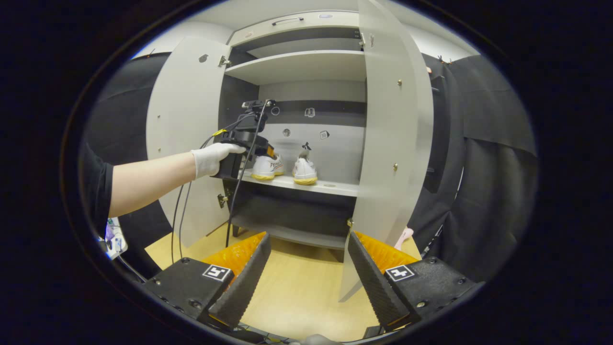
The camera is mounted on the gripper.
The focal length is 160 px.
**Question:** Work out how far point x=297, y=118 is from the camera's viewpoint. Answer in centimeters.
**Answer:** The camera is 63.2 centimeters from point x=297, y=118.

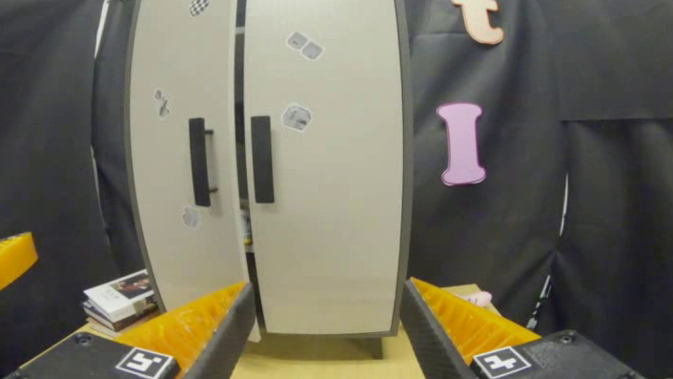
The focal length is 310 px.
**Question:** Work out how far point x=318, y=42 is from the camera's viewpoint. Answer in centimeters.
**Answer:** The camera is 41.7 centimeters from point x=318, y=42.

